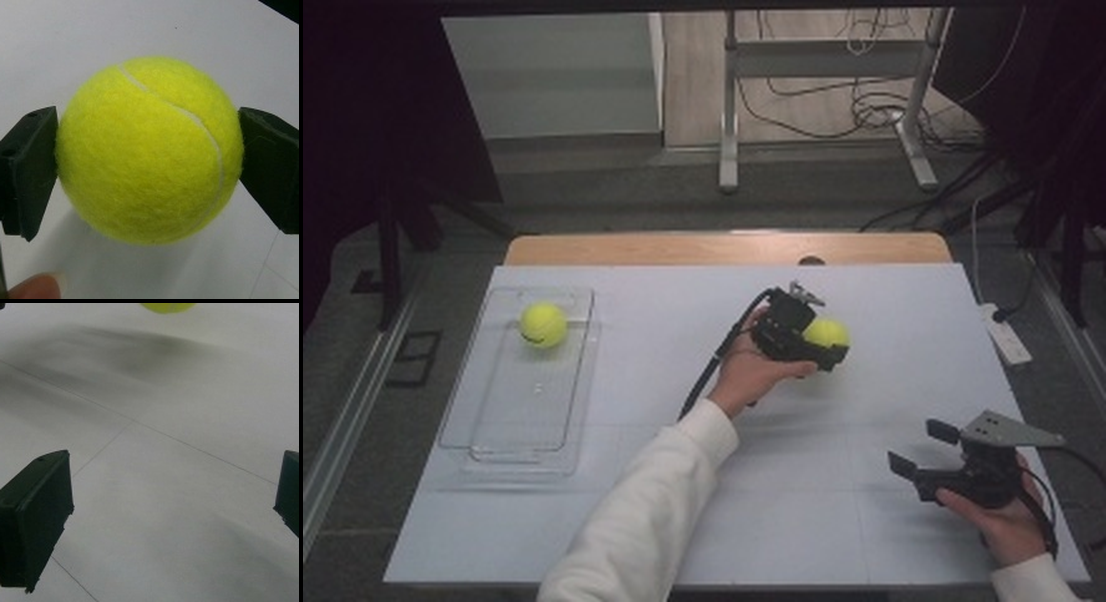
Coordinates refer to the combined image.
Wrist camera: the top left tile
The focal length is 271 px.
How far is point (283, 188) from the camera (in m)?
0.083
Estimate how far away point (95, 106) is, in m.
0.088
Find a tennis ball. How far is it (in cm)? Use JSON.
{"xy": [150, 148], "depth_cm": 8.1}
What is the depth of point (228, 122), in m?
0.091
